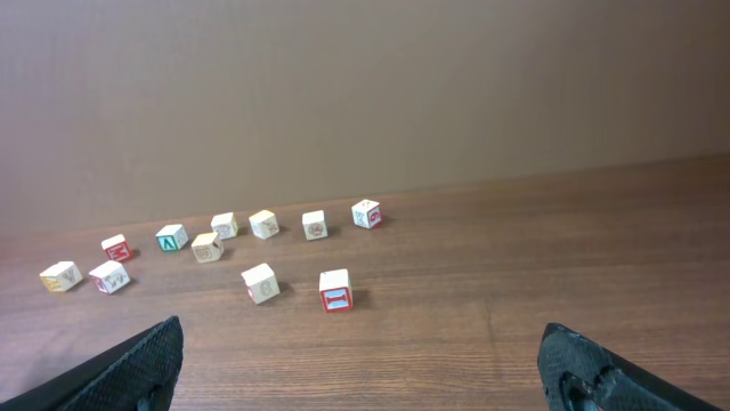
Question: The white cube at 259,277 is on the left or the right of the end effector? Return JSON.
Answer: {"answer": "left"}

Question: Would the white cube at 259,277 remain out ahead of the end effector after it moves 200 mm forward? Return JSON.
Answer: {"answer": true}

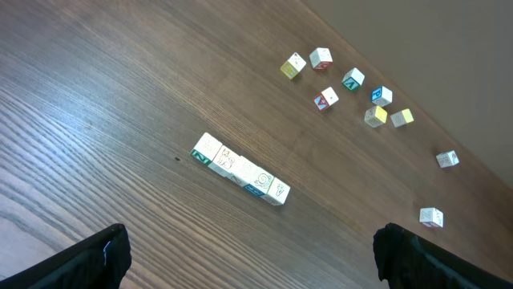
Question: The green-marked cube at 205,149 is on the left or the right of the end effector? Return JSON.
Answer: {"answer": "left"}

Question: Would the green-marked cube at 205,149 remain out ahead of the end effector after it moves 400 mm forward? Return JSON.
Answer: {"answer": false}

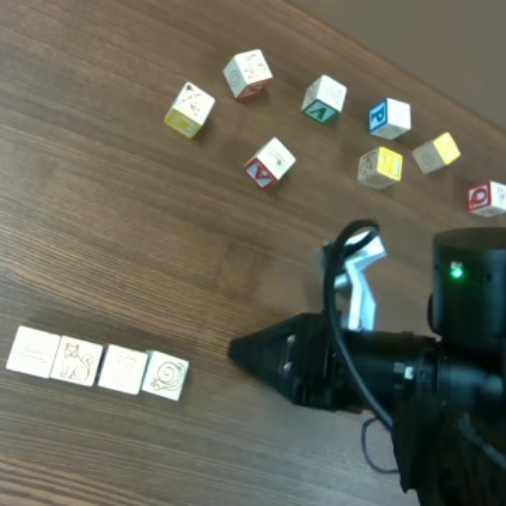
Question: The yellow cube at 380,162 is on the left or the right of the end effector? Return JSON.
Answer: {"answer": "right"}

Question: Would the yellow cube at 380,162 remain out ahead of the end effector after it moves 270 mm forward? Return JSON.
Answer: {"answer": true}

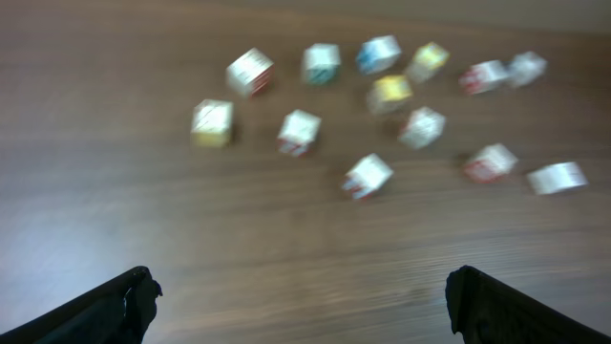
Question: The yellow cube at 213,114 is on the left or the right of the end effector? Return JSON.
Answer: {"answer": "left"}

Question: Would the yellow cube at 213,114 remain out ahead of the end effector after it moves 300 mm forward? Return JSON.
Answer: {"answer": false}

